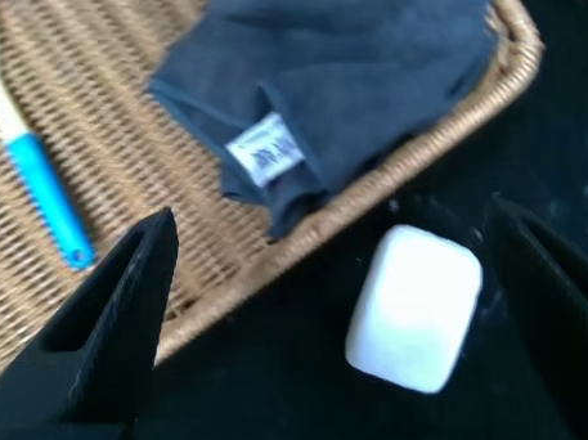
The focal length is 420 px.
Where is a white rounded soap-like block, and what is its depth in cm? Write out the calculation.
Position in the image: (422, 284)
Edge pixels: (389, 381), (441, 238)
Size in the image = √((441 - 389)² + (381 - 238)²) = 152 px
Physical size ≈ 8.4 cm
Depth = focal length × physical size / size in the image = 420 × 8.4 / 152 = 23.2 cm
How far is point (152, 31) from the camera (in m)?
0.24
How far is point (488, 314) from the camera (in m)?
0.26
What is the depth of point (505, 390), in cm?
25.4
